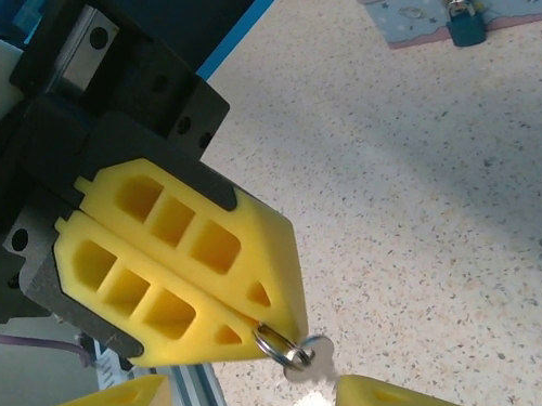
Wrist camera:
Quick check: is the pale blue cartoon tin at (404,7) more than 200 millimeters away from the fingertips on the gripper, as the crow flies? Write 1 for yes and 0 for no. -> 1
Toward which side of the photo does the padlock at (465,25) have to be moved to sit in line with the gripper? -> left
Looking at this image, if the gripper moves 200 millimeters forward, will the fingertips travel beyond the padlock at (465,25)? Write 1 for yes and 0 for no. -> 0
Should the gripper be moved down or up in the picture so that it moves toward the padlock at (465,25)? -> up
